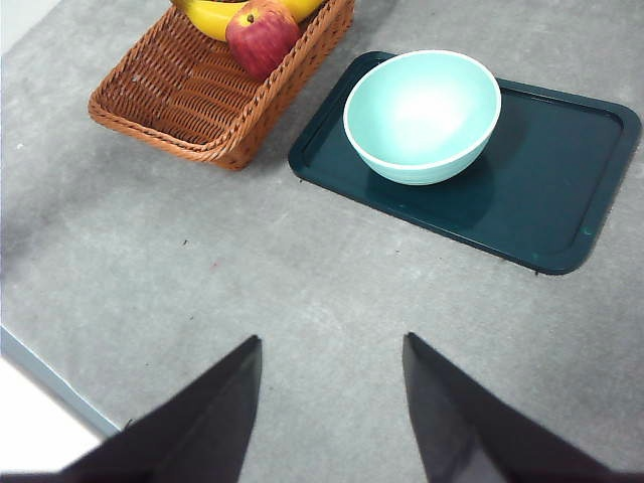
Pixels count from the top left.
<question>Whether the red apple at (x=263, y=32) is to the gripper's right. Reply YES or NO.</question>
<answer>NO</answer>
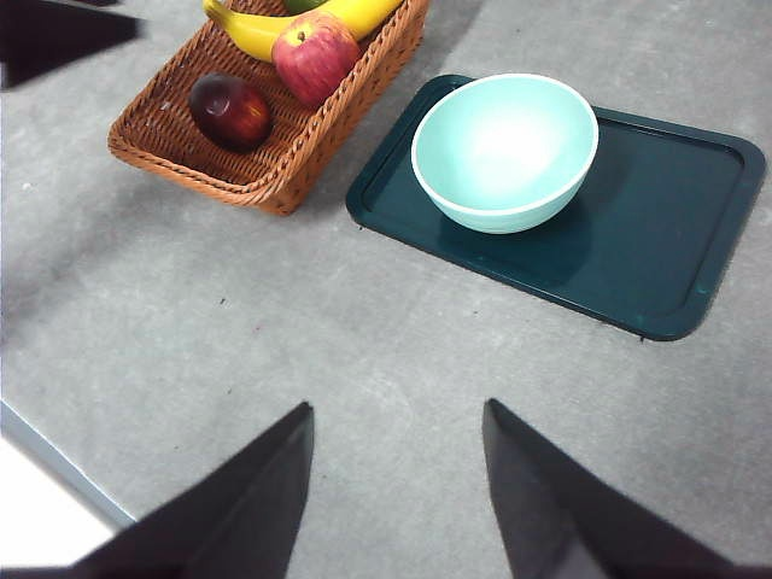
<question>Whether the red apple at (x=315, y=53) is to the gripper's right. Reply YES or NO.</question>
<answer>NO</answer>
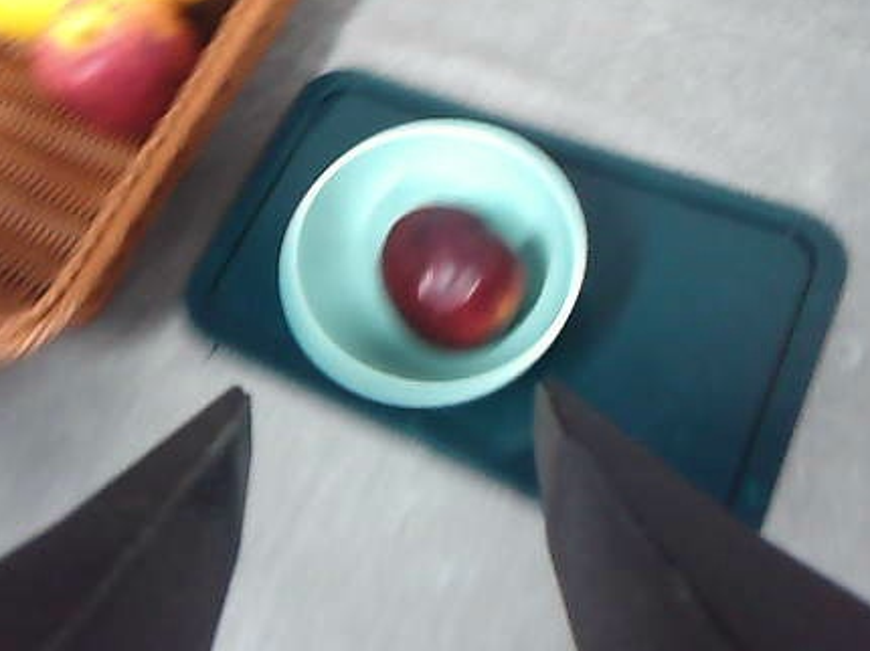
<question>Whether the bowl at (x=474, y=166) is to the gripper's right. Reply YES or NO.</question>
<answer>YES</answer>
